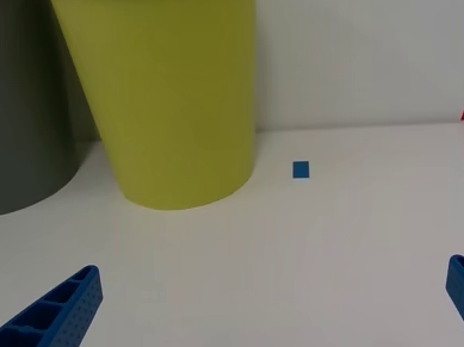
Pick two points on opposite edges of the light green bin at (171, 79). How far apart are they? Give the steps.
Actual span: about 17.1 cm
Opposite edges: (80, 83), (254, 83)
Span in the image = 254 - 80 = 174 px
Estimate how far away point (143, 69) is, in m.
0.402
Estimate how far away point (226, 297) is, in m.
0.379
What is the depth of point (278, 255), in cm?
42.0
